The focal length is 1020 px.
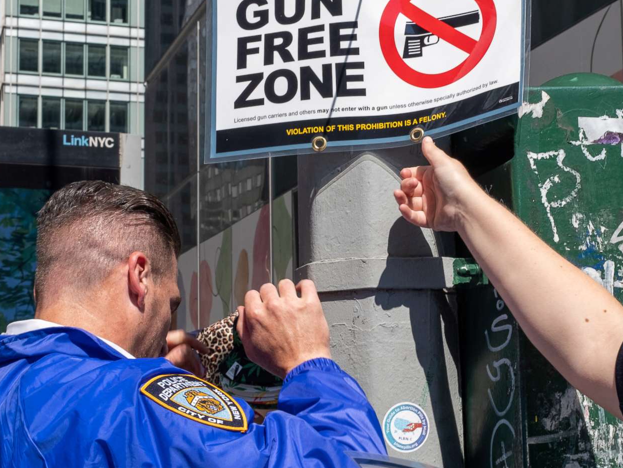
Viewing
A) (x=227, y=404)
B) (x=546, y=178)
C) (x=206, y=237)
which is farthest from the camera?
(x=206, y=237)

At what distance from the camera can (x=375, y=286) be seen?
2425 mm

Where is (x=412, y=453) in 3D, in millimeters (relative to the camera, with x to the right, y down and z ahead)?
(242, 525, 2419)

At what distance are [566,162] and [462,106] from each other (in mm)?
281

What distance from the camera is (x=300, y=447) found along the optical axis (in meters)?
1.74

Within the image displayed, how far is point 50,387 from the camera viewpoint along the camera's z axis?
1.87m

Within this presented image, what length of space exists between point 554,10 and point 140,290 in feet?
19.9

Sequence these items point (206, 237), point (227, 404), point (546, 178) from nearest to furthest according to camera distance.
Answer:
point (227, 404) < point (546, 178) < point (206, 237)

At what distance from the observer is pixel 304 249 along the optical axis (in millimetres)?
2752

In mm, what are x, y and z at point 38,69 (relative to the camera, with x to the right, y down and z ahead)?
(-12845, -7718, 50969)

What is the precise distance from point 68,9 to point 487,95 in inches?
2057

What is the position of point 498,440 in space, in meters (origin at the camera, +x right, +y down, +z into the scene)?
(0.44, 0.49, 2.38)

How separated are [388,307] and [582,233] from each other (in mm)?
491

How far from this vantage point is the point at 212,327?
2595 millimetres

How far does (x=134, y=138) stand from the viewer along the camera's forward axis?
14.7 meters

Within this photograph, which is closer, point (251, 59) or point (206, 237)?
point (251, 59)

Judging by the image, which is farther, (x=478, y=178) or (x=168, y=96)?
(x=168, y=96)

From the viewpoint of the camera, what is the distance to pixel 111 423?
1745 mm

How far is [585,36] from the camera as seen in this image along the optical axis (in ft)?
23.9

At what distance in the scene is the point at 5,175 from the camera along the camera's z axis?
41.5 feet

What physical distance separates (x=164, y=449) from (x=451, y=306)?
39.7 inches

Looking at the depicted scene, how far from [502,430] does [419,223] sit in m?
0.53
